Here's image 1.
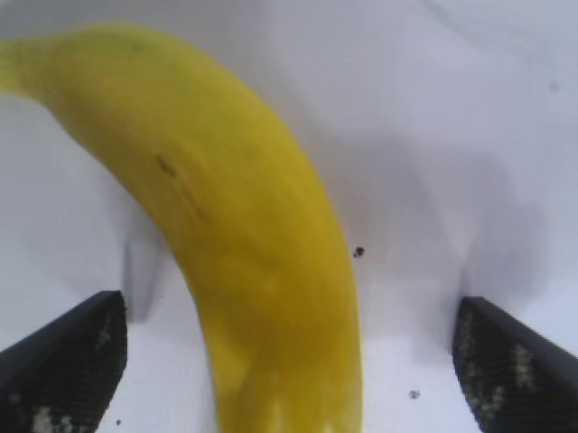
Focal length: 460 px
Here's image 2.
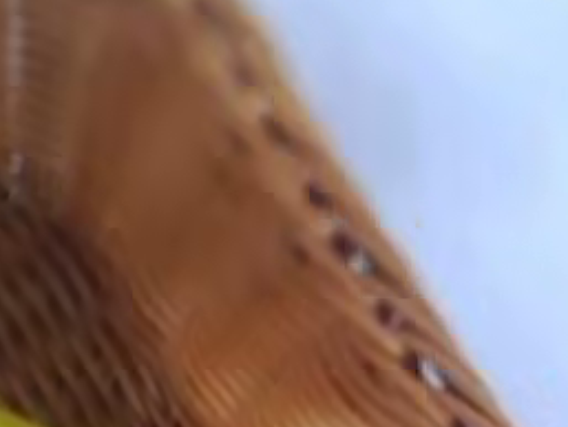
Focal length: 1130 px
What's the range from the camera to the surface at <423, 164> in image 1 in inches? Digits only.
5.0
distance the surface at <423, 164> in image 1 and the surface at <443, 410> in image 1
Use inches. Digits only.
2.8
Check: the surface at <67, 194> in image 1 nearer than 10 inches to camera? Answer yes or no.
Yes.
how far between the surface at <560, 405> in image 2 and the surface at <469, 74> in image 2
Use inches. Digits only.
4.0
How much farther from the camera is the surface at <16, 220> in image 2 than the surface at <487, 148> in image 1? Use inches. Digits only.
6.9
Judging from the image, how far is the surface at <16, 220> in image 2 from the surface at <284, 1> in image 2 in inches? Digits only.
4.2
